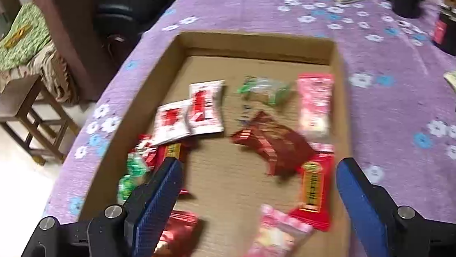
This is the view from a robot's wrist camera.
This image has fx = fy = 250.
Prompt: The gripper's maximum opening is 0.014 m. Is the pink printed packet located at (x=315, y=105) too wide to go between the fingers?
Response: Yep

Prompt: Would moving the pink printed packet located at (x=315, y=105) left or right bring it to the horizontal centre of the image?
Response: Left

Prompt: How should the dark red foil pouch located at (x=273, y=142) be displaced, using the camera's left/right, up/down and forward/back directions, so that it sits where the shallow brown cardboard tray located at (x=337, y=72) is? Roughly is fine.
Response: Right 0.07 m; up 0.06 m; forward 0.06 m

